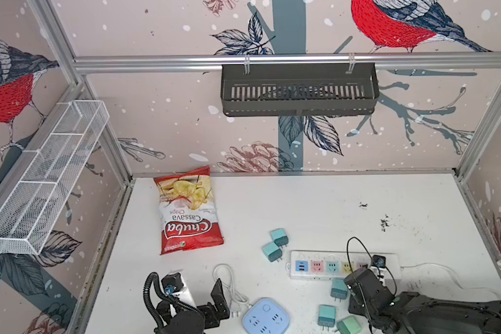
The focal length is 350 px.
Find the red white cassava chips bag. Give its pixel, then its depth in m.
(189, 220), 1.063 m
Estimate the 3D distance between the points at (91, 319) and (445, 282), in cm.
94.3
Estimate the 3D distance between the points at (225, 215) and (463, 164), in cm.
83.7
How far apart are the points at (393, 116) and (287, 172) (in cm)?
39.9
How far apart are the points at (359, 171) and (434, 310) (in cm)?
73.3
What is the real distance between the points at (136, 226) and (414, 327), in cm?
84.5
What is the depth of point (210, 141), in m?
1.183
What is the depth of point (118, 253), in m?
1.044
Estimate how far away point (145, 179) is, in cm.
125.4
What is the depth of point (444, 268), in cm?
98.6
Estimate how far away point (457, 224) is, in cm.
109.6
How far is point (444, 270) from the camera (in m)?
0.985
